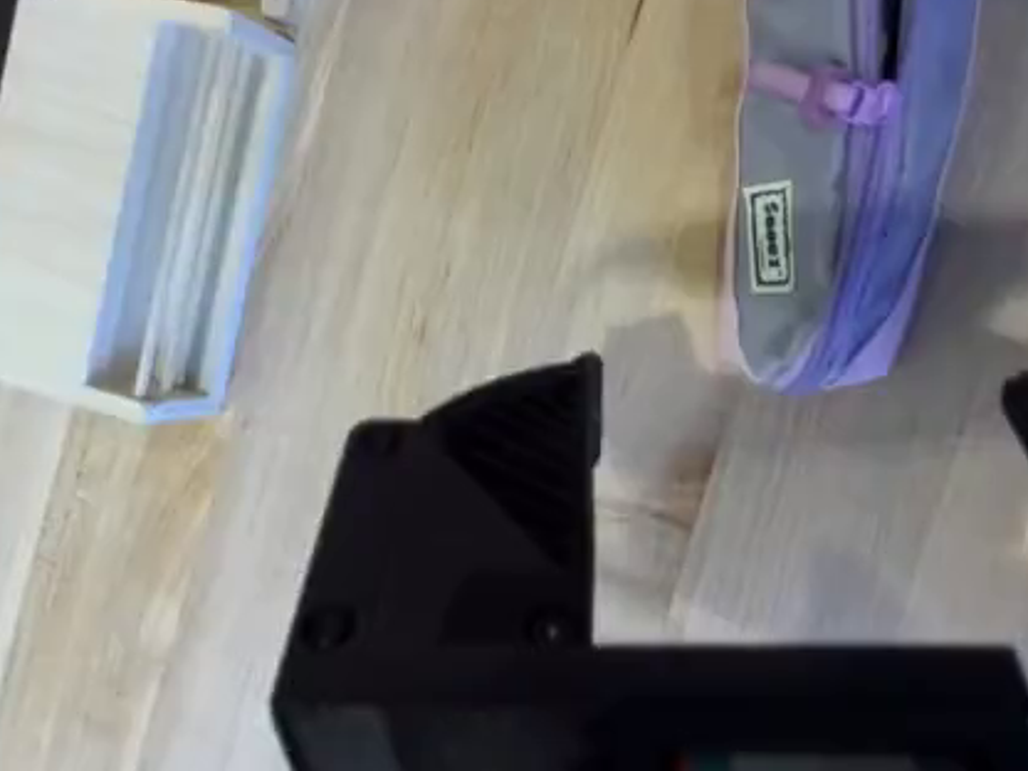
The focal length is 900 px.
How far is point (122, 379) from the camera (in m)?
0.407
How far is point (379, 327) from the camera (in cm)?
42.5
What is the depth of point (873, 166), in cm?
28.5
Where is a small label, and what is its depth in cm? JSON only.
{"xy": [767, 198], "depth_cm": 32.2}
